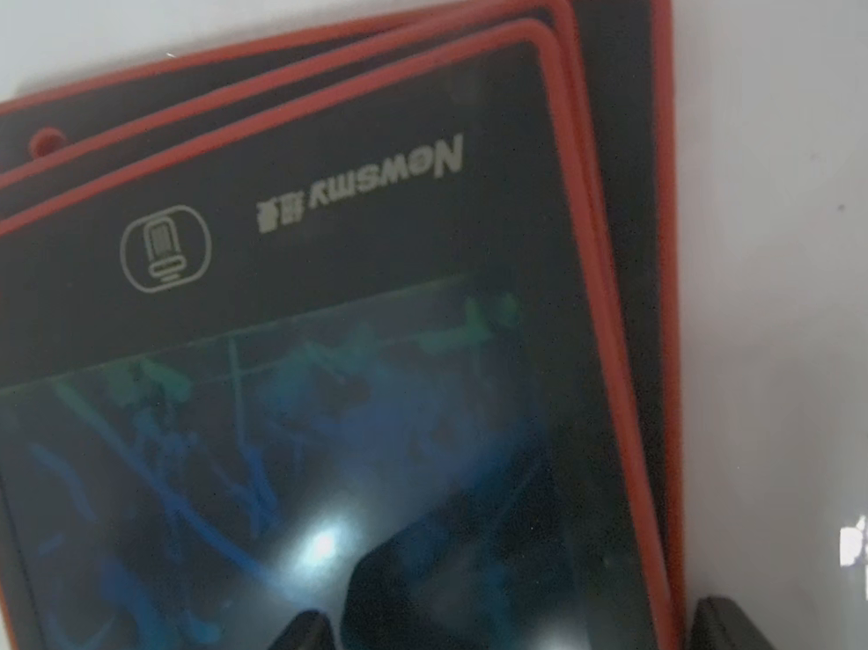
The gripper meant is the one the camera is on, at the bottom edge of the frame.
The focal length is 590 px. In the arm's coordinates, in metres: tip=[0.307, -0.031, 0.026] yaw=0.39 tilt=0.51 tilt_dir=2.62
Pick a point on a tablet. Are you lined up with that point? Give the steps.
Tablet: pixel (283, 354)
Going straight down, the gripper lands at: (455, 632)
Error right in the image: about -0.026 m
Error up in the image: about 0.042 m
Image right, in the arm's axes = (cos(yaw), sin(yaw)) = (cos(0.39), sin(0.39)) = (0.925, 0.380)
Image up, in the arm's axes = (-sin(yaw), cos(yaw)) = (-0.380, 0.925)
Move = error right * image right + error up * image up = -0.026 * (0.925, 0.380) + 0.042 * (-0.380, 0.925) = (-0.040, 0.029) m
Goal = tip + move = (0.307, -0.031) + (-0.040, 0.029) = (0.267, -0.002) m
Distance to move = sqrt((-0.040)^2 + 0.029^2) = 0.049 m
Lined up (within 0.02 m)? 0.049 >= 0.02, so no
